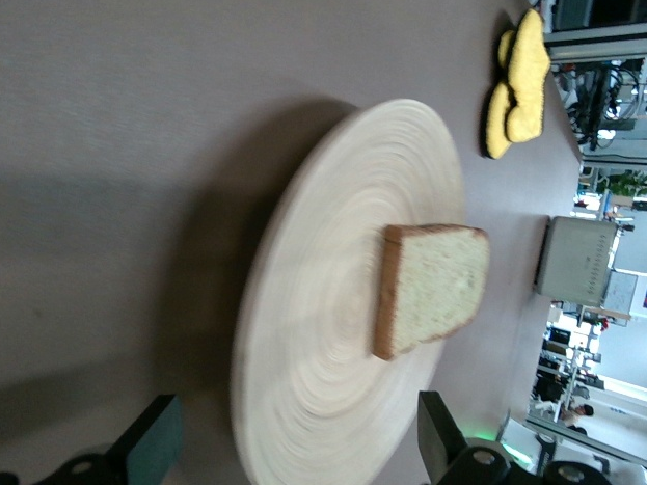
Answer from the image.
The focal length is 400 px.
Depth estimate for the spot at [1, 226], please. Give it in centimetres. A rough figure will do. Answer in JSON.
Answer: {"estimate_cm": 14}
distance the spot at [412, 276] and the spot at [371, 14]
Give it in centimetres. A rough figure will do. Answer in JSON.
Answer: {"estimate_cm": 20}
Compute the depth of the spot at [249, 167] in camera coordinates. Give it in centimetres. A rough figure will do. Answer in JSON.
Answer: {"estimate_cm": 22}
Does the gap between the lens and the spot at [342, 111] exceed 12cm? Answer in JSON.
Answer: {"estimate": true}
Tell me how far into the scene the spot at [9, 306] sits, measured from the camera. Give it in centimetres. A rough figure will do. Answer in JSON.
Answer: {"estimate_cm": 14}
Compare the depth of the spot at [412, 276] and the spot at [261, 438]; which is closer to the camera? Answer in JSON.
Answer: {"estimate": "spot at [261, 438]"}
